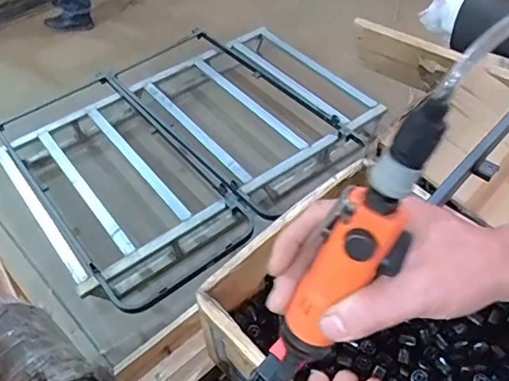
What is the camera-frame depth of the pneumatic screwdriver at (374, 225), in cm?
31.2
